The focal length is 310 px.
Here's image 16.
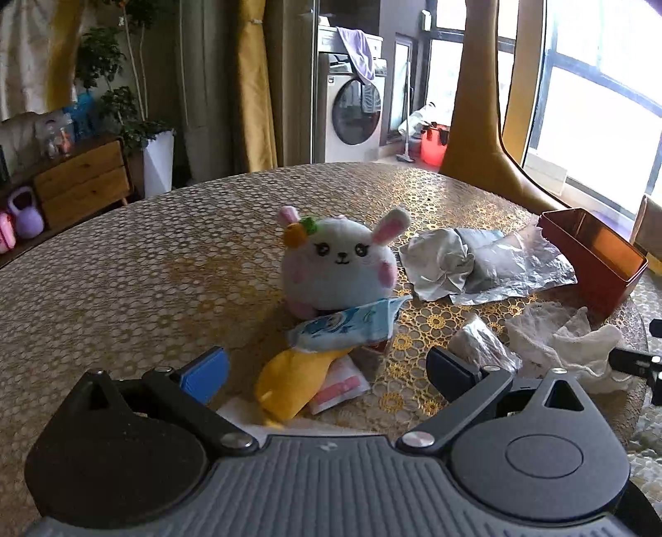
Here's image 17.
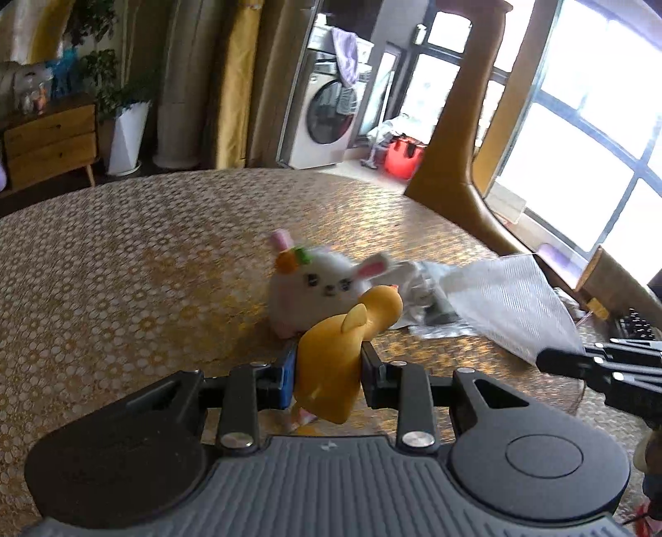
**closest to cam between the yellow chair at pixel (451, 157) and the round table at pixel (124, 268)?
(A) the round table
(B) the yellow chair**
A

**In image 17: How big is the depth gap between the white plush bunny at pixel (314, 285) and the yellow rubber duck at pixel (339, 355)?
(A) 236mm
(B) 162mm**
B

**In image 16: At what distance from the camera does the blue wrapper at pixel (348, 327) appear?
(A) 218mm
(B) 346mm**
A

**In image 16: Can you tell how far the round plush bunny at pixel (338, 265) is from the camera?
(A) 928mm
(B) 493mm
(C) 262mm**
C

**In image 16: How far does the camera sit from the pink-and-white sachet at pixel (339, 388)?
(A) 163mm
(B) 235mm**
B

